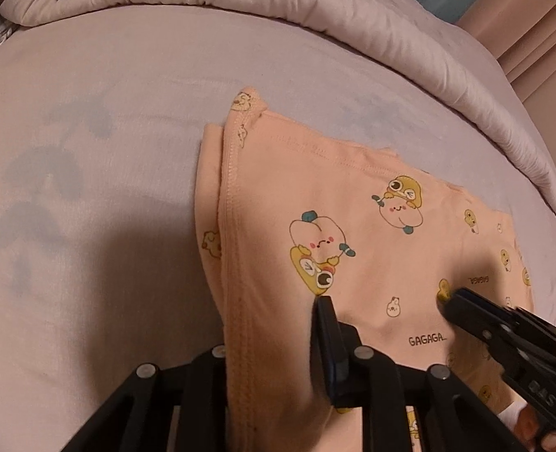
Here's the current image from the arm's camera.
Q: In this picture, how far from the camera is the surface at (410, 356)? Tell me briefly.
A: 4.7 in from the camera.
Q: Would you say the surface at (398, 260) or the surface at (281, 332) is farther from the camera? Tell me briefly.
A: The surface at (398, 260) is the more distant one.
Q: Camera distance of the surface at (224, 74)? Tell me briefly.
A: Roughly 7.1 in.
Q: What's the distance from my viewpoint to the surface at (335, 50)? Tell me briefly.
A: 10.1 in from the camera.
